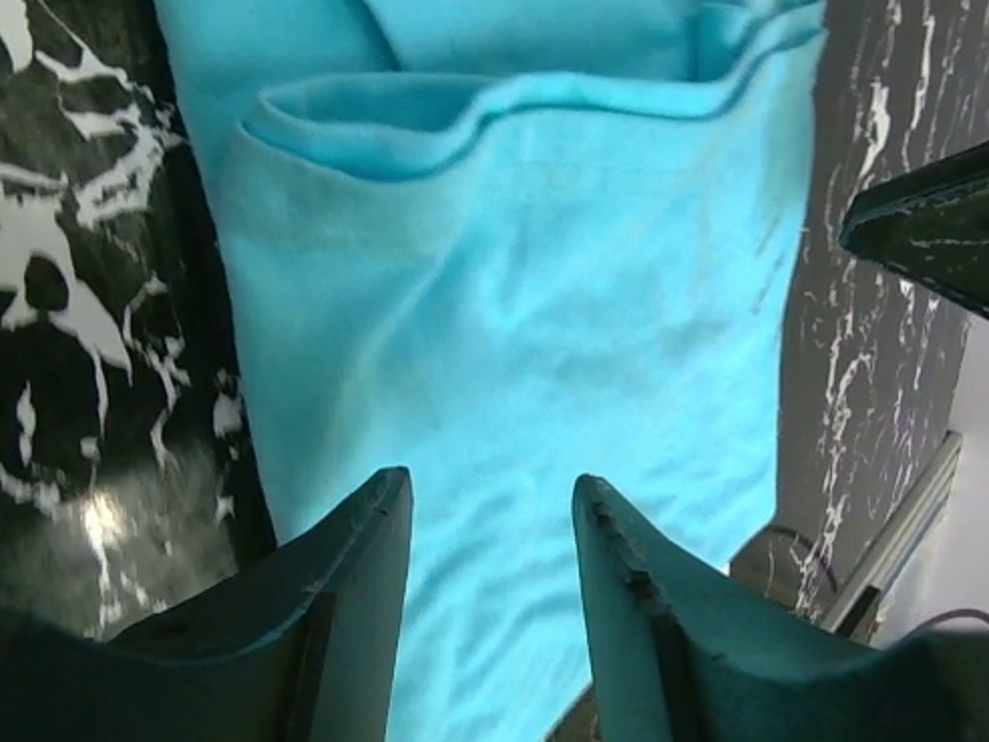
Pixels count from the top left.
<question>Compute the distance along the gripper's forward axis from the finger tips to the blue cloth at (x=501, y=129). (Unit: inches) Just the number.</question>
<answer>2.0</answer>
